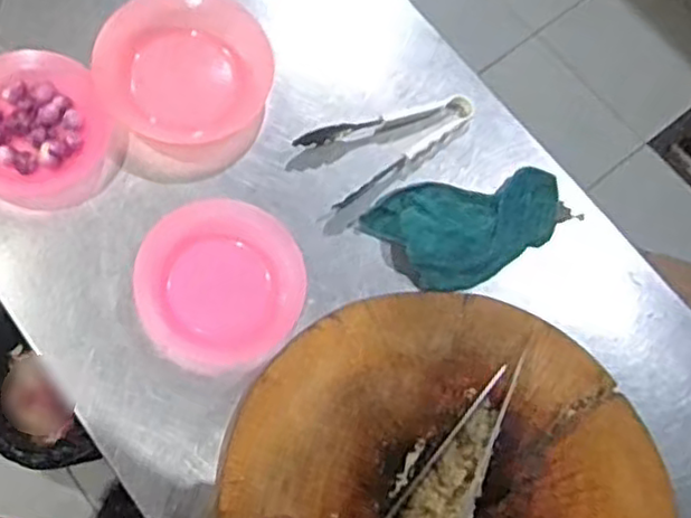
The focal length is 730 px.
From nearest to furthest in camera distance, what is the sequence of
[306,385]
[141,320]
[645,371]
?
[306,385]
[141,320]
[645,371]

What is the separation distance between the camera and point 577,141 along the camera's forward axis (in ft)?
6.22

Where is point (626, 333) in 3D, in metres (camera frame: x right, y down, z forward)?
(0.281, 0.078, 0.805)

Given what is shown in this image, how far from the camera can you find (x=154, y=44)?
2.558 ft

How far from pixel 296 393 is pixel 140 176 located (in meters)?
0.30

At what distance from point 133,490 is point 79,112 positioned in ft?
1.33

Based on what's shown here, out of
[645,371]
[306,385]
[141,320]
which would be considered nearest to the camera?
[306,385]

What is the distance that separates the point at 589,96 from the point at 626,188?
0.788 feet

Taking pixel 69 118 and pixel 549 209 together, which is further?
pixel 549 209

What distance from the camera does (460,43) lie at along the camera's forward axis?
6.388 ft

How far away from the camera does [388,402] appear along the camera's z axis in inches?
26.31

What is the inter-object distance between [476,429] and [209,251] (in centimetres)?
30.9

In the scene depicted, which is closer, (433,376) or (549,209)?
(433,376)

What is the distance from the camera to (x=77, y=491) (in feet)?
4.43

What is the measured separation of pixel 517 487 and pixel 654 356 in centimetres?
24.4

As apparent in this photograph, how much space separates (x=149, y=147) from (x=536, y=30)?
1.47 meters

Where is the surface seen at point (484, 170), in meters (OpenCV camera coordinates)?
(0.147, -0.096, 0.845)

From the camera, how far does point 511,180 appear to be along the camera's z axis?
0.84 meters

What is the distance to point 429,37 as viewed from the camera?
88.7 cm

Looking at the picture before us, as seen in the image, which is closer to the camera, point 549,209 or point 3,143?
point 3,143

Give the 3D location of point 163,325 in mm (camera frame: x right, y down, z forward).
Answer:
(-186, 67, 722)

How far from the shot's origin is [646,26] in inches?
80.35

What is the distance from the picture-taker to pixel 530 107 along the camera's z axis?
1928 mm
